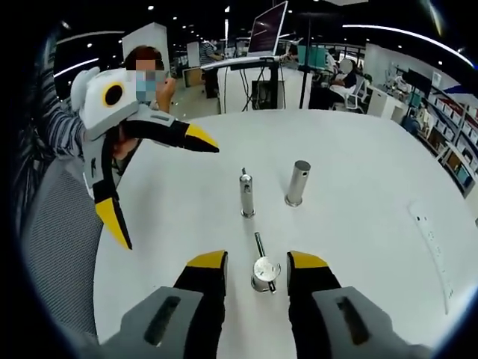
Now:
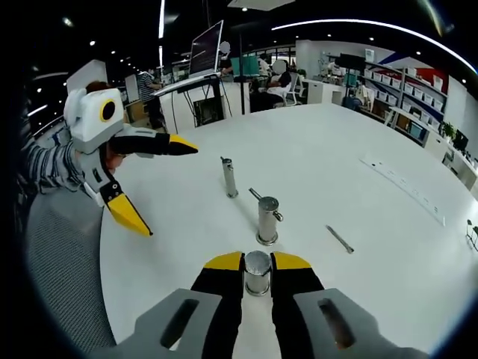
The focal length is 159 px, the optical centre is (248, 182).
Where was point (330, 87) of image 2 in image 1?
[393, 101]
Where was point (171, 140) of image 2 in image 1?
[187, 133]
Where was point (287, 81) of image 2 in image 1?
[352, 83]
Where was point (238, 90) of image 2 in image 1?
[300, 79]
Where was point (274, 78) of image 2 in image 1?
[339, 77]
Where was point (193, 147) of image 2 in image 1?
[213, 145]
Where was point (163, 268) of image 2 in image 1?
[150, 268]
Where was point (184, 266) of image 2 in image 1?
[169, 275]
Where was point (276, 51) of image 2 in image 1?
[345, 50]
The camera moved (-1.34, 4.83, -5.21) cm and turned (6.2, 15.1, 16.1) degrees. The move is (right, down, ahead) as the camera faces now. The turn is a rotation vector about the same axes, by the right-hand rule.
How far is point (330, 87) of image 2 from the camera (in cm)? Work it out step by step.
In image 1: (393, 101)
Lens distortion: too large to triangulate
Depth ~ 258.1 cm
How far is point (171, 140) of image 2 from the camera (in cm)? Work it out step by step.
In image 1: (187, 133)
Lens distortion: too large to triangulate
Depth ~ 19.9 cm
